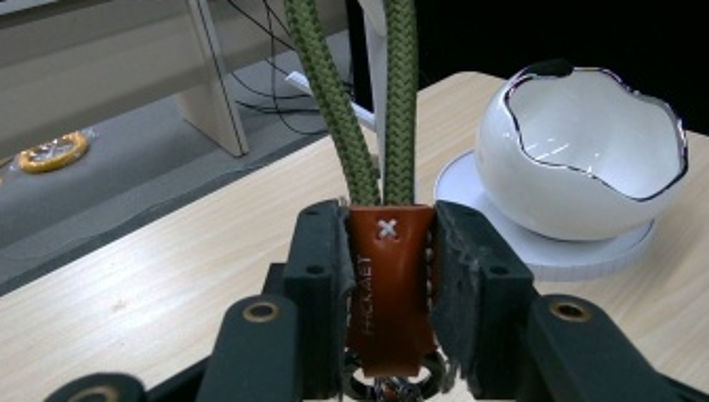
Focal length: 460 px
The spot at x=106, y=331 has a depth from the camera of 12.9 inches.
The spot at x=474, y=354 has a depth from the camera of 3.1 inches.
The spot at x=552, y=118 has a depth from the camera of 13.4 inches.
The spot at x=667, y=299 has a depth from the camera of 11.4 inches.
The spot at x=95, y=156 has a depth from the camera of 85.4 inches.
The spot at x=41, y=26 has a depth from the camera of 53.0 inches.
